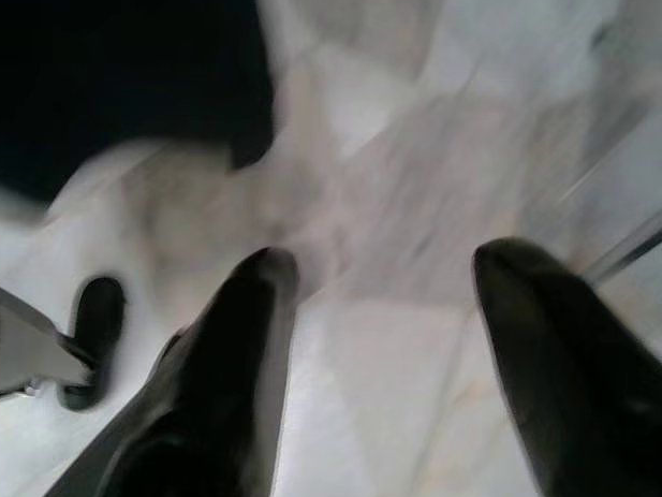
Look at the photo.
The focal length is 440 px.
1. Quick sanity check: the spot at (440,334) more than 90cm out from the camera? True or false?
false
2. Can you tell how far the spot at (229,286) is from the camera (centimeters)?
It's 7.8cm away.
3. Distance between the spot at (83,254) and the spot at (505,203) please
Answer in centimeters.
Roughly 64.2cm in a straight line.
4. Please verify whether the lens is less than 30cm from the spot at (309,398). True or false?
false
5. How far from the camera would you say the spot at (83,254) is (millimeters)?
It's roughly 643mm from the lens.
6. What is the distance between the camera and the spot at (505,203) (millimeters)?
That's 655mm.
